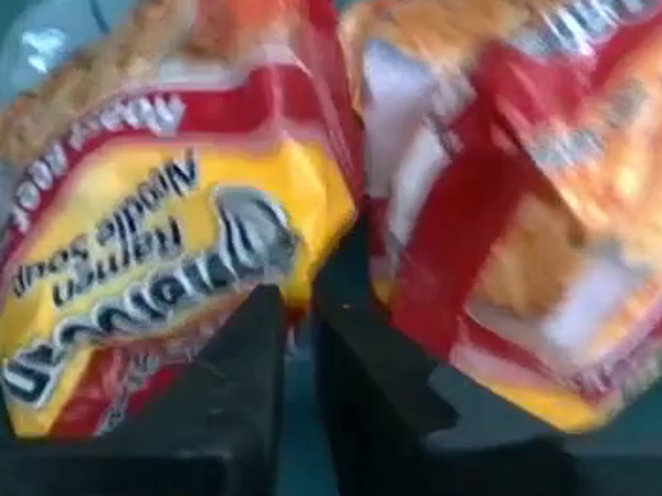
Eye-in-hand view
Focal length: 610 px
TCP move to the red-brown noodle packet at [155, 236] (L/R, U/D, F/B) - Left: 2.9 centimetres, up: 0.4 centimetres and forward: 2.0 centimetres.
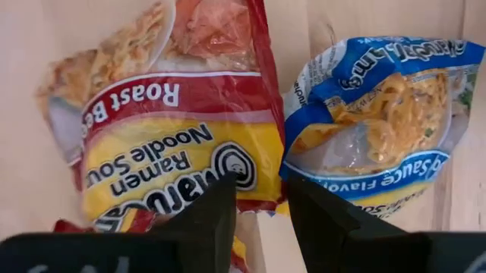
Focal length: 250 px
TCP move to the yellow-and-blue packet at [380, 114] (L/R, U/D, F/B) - Right: 4.7 centimetres, up: 2.9 centimetres and forward: 0.4 centimetres.
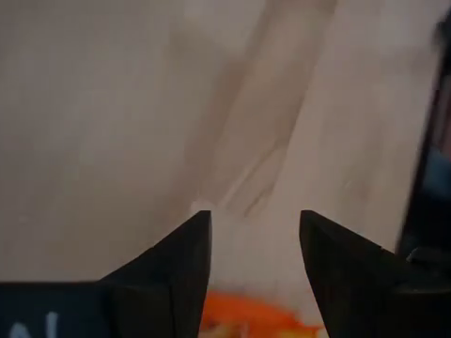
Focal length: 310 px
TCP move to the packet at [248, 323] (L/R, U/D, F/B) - Left: 0.1 centimetres, down: 7.8 centimetres and forward: 2.9 centimetres.
